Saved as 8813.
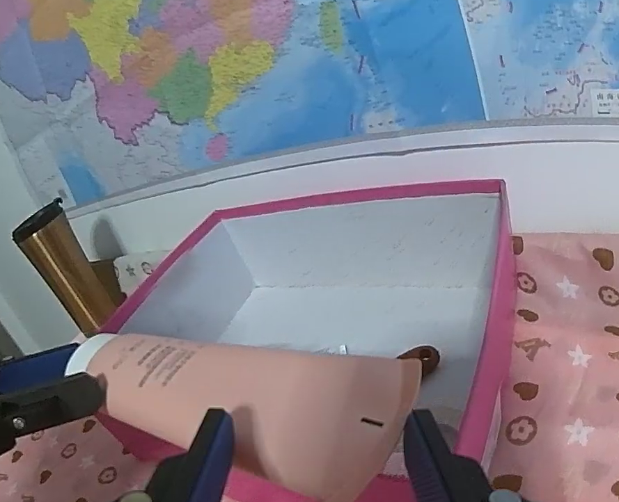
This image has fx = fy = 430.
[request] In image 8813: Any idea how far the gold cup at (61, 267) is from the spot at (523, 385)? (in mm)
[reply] 543
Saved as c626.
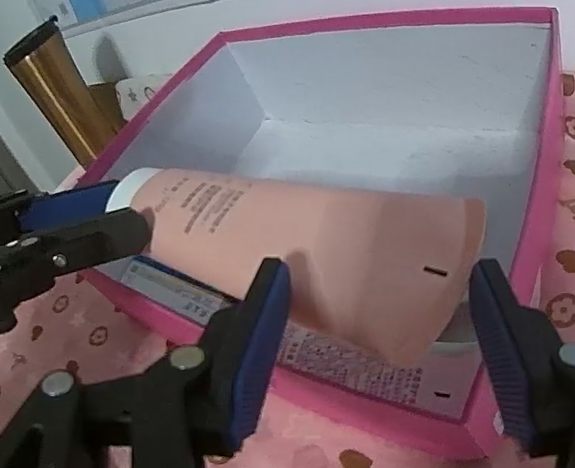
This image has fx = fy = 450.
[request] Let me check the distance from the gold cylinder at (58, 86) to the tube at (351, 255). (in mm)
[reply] 493
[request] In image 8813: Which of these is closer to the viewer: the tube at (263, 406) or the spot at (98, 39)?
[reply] tube at (263, 406)
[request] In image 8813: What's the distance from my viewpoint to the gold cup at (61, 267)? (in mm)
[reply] 504
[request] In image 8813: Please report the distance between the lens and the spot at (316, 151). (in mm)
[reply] 395
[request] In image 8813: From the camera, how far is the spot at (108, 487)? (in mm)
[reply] 300
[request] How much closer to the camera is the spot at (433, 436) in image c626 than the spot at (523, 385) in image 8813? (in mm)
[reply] 114
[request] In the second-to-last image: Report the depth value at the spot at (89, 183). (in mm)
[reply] 594
